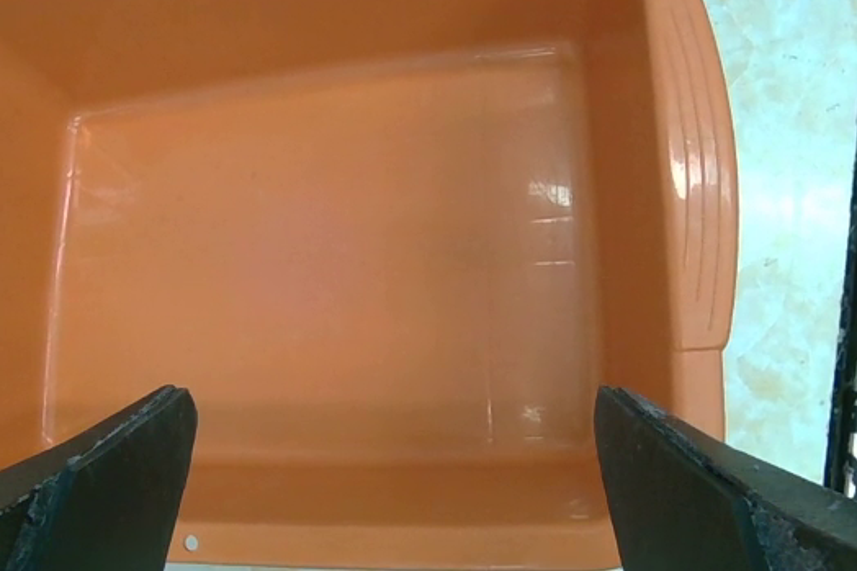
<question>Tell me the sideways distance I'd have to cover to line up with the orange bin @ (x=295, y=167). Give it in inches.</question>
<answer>2.2 in to the left</answer>
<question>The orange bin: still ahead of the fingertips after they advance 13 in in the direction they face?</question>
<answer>no</answer>
